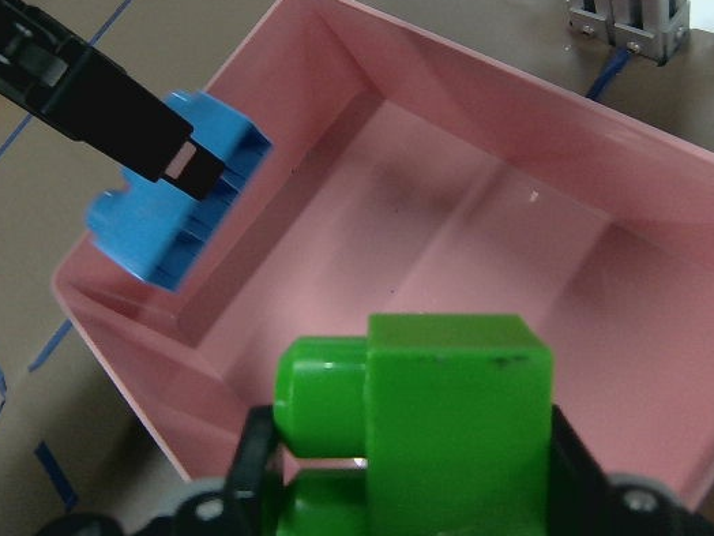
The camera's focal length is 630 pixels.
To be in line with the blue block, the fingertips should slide 0.112 m to the left.
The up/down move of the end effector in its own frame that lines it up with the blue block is 0.033 m up.
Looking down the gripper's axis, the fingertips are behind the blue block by 0.150 m.
